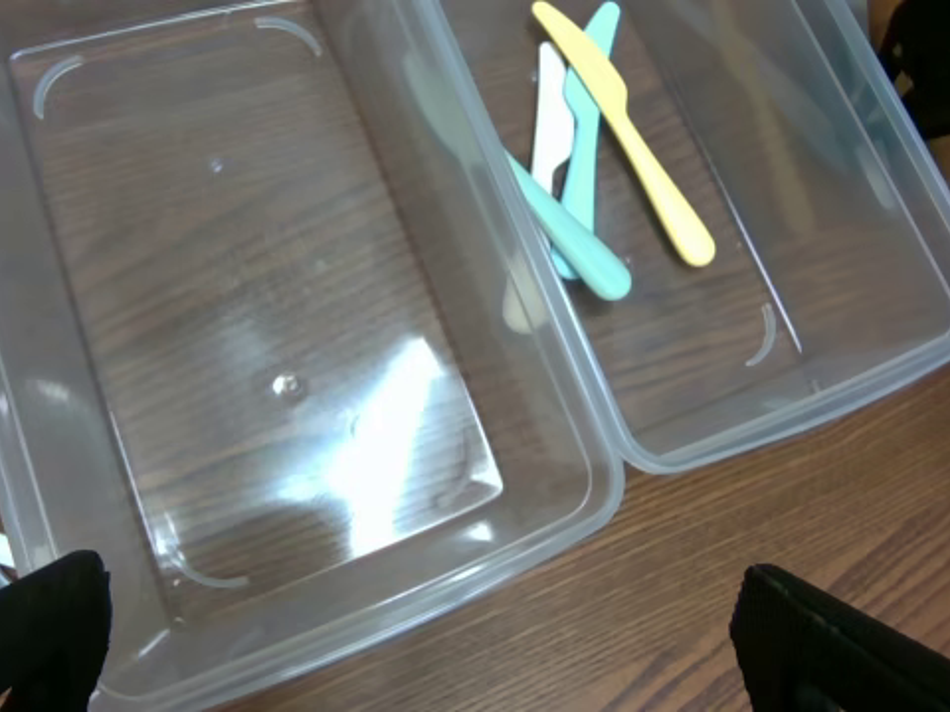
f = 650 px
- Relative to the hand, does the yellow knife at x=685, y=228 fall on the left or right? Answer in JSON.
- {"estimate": "right"}
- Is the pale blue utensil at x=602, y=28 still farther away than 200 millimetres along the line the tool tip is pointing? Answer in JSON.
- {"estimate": true}
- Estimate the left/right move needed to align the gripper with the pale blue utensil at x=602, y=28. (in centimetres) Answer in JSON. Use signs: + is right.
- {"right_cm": 10.1}
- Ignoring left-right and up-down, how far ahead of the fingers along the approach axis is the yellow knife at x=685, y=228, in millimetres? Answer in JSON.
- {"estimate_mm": 267}
